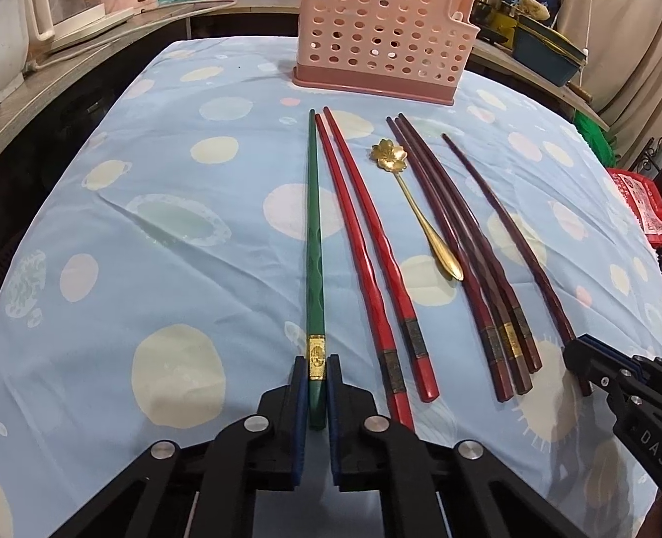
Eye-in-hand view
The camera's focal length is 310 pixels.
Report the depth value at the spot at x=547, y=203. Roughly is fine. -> 22 cm
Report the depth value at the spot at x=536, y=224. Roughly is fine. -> 20 cm
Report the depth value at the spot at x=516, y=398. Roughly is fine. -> 13 cm
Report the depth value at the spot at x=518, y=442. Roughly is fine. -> 12 cm
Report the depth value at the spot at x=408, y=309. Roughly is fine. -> 15 cm
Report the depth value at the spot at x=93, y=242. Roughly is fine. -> 14 cm
